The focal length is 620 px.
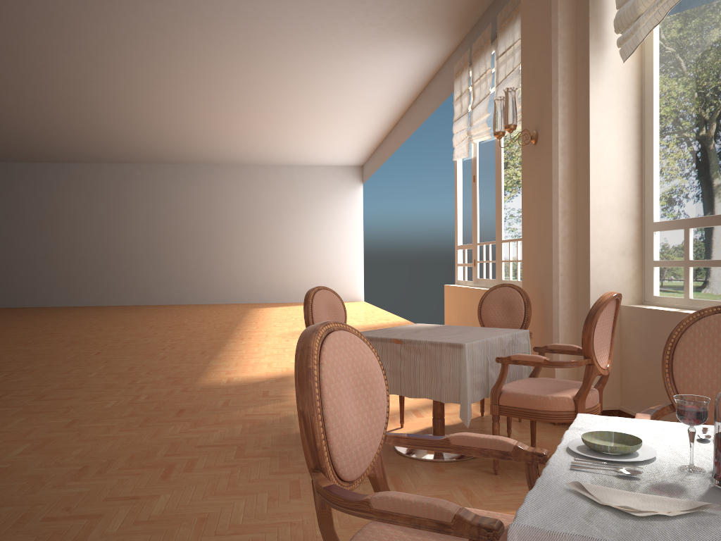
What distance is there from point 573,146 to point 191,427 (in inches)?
123

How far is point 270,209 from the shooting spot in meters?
18.1

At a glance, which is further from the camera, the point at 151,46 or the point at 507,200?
the point at 151,46

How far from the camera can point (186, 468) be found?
331cm

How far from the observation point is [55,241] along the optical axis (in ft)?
57.0

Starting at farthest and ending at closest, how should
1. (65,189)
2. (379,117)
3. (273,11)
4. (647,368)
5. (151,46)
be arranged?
(65,189) → (379,117) → (151,46) → (273,11) → (647,368)

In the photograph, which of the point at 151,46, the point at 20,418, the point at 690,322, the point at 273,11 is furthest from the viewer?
the point at 151,46

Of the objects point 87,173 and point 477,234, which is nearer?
point 477,234

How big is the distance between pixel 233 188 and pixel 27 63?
9.12 metres

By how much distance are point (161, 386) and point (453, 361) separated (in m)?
3.40

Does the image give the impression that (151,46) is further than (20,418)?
Yes

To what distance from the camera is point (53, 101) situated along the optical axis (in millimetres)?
10941

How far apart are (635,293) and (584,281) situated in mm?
324

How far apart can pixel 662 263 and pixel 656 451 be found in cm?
282

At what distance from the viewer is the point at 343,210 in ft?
60.2

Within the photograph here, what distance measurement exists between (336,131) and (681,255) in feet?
35.4

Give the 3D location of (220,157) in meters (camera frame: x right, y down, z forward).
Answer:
(-3.75, -3.24, 16.75)

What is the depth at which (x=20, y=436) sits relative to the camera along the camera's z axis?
3.98m

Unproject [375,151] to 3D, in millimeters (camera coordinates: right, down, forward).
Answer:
(385, -3224, 15859)

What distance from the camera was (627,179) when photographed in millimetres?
3950

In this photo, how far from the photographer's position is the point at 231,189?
1795cm

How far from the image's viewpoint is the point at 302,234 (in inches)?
717

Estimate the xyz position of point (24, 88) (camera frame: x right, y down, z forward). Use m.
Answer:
(-5.47, -3.08, 10.15)
